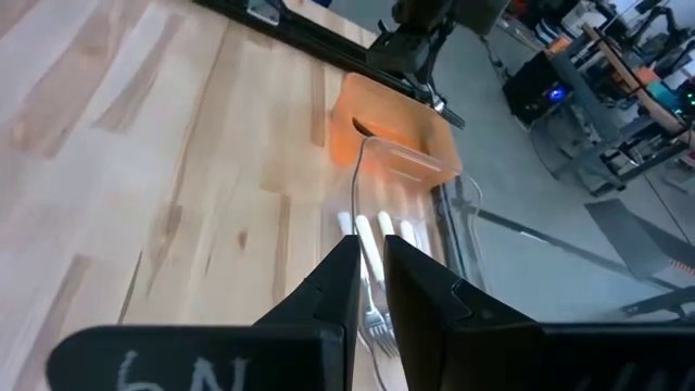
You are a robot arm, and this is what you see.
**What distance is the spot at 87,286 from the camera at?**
Depth: 0.267 meters.

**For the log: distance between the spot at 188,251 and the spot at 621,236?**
My estimate is 3.785 meters.

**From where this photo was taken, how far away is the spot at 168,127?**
0.379 meters or so.

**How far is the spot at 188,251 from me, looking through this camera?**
Roughly 0.319 meters from the viewpoint.

